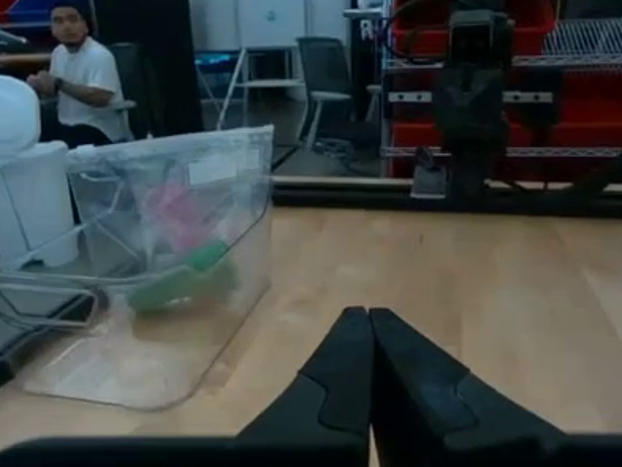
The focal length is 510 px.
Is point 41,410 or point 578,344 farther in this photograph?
point 578,344

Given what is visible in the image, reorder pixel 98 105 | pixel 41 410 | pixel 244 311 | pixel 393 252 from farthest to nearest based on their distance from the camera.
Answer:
pixel 98 105, pixel 393 252, pixel 244 311, pixel 41 410

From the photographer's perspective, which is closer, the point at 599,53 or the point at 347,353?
the point at 347,353

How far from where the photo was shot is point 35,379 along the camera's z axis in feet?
1.349

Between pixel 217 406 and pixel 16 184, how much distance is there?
8.195 ft

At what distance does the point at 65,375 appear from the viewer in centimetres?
41.4

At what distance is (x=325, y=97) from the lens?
3.222 m

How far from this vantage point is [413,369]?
7.5 centimetres

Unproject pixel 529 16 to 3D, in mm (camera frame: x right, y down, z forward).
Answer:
(801, -794, 1864)

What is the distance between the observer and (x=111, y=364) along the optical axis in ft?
1.394

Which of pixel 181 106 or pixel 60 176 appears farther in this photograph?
pixel 181 106

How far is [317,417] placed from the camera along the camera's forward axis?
0.061 m

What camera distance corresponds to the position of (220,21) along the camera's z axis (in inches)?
194.96

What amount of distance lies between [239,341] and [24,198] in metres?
2.446

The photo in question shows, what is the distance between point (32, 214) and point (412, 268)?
2.462m

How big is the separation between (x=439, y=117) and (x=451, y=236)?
0.176 m

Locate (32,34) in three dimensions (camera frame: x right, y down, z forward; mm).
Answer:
(-2235, -1602, 4160)

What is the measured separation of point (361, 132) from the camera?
319.7cm

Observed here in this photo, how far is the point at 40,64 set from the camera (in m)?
3.376

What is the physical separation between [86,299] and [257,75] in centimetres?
487.2

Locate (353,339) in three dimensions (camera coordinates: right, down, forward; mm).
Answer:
(7, 18, 86)

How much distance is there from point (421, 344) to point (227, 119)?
528.8 centimetres

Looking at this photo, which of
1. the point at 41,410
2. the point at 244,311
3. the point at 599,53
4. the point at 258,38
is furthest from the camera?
the point at 258,38
